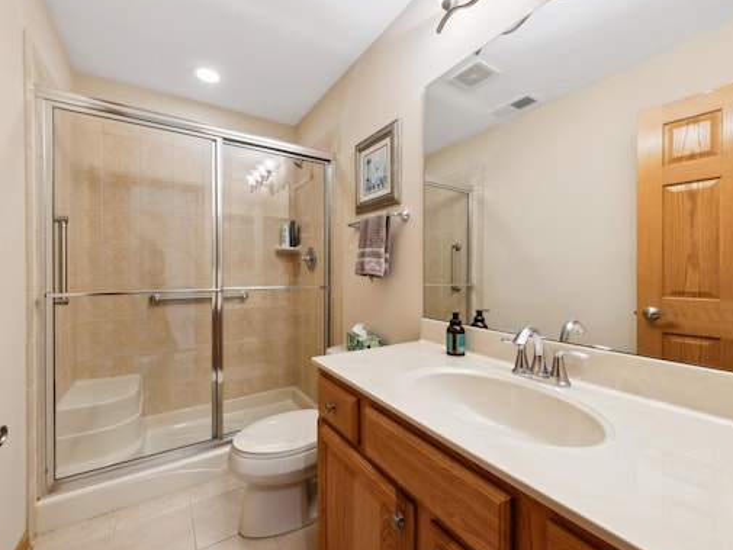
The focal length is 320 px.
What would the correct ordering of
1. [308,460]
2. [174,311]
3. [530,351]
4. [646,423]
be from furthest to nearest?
[174,311] > [308,460] > [530,351] > [646,423]

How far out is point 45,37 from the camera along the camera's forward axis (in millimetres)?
1348

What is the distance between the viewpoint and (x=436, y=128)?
1.34m

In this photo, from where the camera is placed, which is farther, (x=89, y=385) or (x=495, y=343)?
(x=89, y=385)

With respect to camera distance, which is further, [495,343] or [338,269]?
[338,269]

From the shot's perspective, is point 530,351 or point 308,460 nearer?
point 530,351

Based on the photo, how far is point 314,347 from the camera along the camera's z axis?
227 centimetres

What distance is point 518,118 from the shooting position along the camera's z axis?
1088 millimetres

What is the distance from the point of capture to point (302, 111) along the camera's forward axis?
235 cm

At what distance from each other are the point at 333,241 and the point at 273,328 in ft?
2.84

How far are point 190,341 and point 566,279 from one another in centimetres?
214

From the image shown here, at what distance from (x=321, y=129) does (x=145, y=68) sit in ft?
3.59

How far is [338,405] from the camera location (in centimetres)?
96

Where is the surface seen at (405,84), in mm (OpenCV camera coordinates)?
(174, -891, 1474)

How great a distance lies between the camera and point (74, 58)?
1.67m

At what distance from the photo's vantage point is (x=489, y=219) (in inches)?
46.5

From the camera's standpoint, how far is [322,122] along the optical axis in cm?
217

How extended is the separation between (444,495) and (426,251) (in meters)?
0.96

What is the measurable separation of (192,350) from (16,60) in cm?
165

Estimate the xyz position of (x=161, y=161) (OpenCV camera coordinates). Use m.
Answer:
(-1.34, -0.74, 1.96)

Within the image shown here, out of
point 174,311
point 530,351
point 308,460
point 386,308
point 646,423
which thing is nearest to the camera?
point 646,423

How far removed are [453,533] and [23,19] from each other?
2.17 m

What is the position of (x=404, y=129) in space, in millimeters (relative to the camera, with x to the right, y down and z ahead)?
(169, -687, 1490)
